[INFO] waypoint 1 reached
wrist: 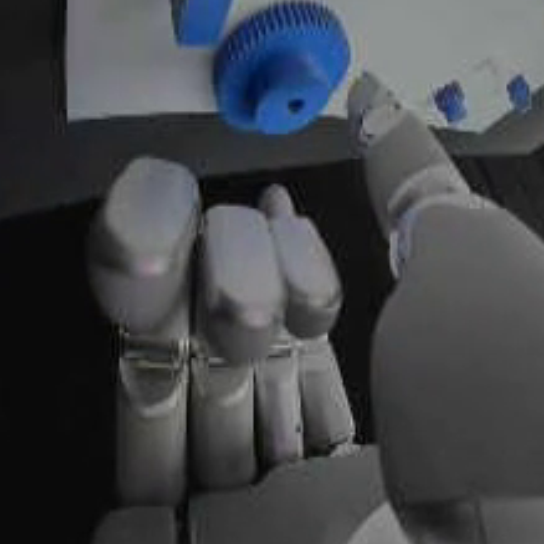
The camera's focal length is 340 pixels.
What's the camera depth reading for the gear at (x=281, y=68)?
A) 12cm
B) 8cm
A
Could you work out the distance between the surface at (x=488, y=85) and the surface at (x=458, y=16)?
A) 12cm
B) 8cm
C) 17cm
A
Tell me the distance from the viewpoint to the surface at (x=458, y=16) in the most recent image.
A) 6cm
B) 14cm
B
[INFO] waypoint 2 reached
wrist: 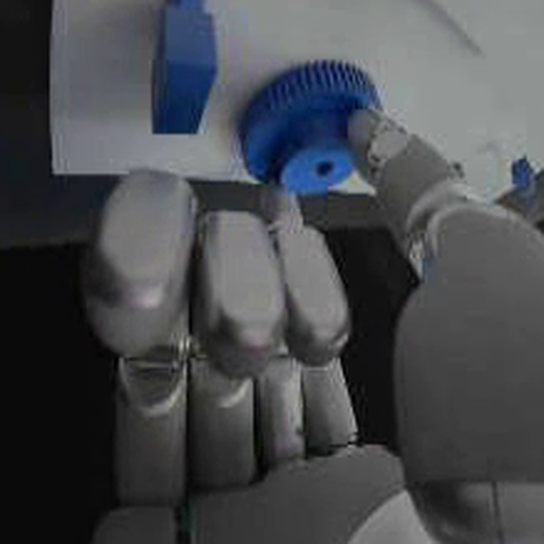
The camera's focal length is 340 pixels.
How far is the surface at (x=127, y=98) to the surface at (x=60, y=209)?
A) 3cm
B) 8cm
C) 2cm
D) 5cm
B
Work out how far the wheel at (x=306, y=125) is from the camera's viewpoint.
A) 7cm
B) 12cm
B
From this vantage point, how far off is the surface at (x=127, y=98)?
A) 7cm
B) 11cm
B
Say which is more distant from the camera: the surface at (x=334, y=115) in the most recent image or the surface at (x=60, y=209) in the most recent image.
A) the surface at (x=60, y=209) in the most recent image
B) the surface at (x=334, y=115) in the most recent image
A
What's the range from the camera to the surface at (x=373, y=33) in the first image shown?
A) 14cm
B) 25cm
A
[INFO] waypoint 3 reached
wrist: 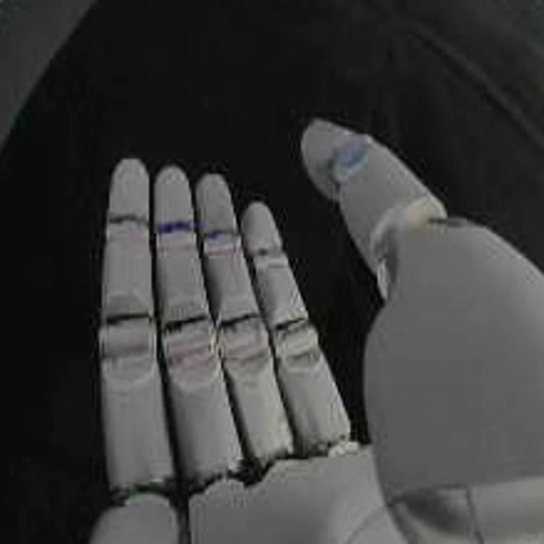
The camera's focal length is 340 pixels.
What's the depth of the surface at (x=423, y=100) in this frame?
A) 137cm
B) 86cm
B
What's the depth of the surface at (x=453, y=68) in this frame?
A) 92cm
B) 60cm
A
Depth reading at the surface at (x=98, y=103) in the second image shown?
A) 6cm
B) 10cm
B
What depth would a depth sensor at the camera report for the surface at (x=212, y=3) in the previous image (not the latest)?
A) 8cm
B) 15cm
A
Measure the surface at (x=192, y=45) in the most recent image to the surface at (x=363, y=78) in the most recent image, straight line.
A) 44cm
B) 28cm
A
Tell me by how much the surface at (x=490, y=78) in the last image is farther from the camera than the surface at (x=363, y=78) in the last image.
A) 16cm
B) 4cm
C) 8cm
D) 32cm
A
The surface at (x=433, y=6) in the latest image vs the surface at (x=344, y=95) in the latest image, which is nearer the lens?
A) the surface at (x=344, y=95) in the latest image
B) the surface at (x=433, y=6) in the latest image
A
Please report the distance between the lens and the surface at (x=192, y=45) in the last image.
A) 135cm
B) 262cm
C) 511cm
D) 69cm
D
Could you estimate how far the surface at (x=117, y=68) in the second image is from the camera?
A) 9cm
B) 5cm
A
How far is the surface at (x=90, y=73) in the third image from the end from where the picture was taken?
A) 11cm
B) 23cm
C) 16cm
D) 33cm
A
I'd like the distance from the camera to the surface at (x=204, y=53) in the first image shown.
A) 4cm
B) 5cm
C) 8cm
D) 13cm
D
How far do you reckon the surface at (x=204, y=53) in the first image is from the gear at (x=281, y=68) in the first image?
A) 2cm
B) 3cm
B
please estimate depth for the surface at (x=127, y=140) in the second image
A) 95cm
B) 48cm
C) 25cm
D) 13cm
D
